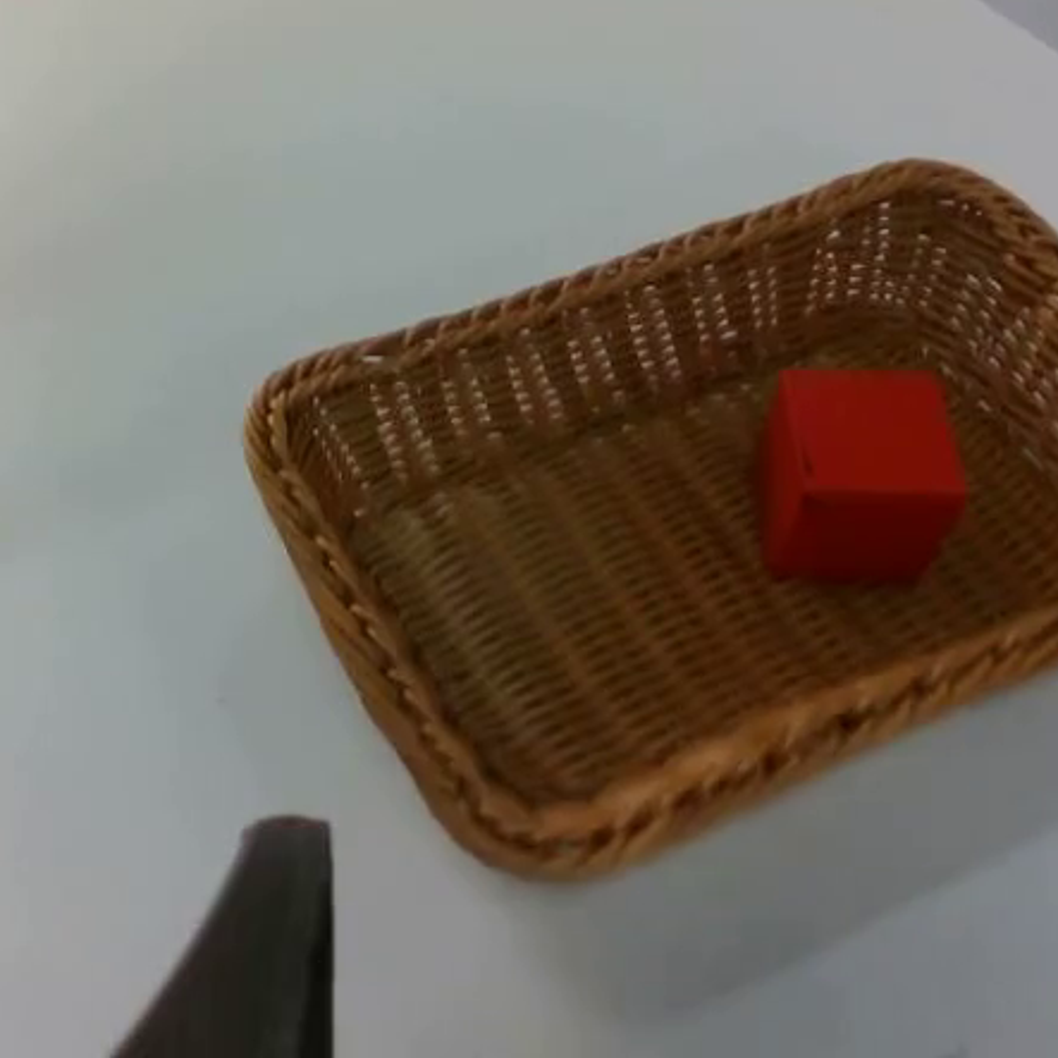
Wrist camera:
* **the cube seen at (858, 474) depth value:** 44.2 cm
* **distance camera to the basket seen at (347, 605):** 42.6 cm
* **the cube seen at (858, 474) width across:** 6.1 cm
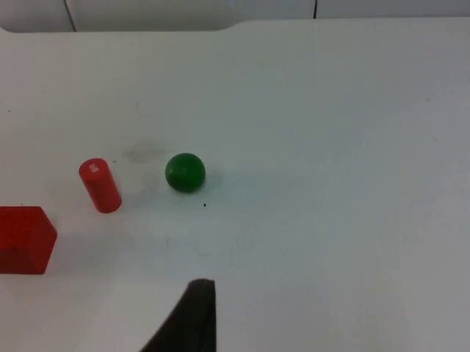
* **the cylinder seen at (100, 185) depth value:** 45.0 cm
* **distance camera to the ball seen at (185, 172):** 47.4 cm
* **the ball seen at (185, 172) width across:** 4.3 cm
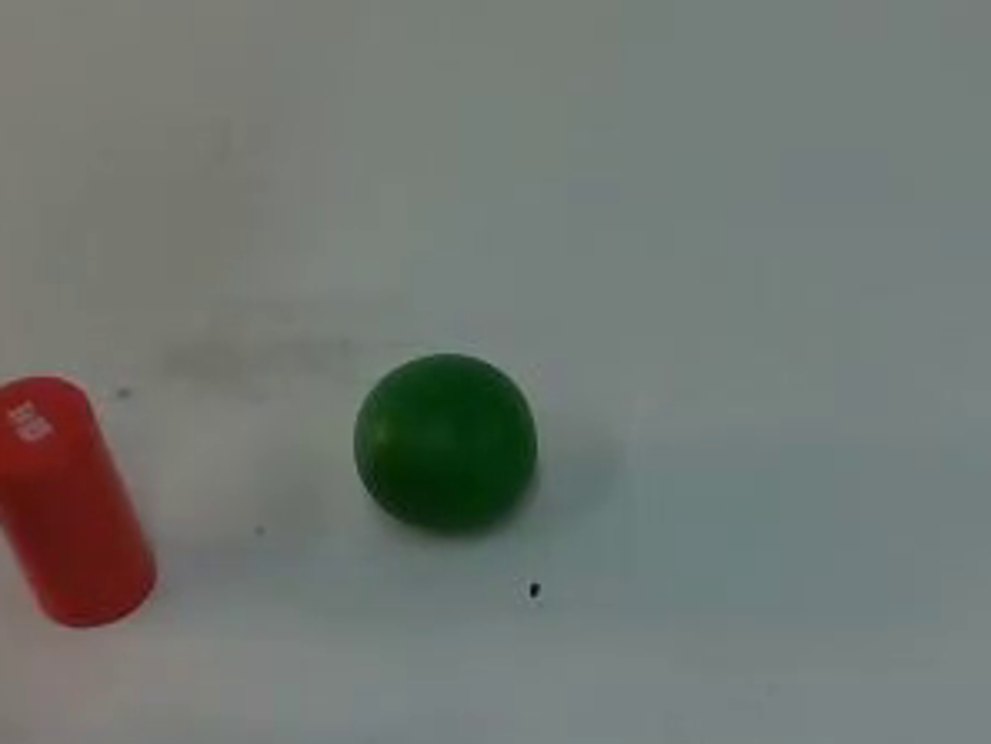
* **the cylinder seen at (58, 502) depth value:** 45.0 cm
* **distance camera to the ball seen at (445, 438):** 47.4 cm
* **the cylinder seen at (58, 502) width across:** 2.8 cm
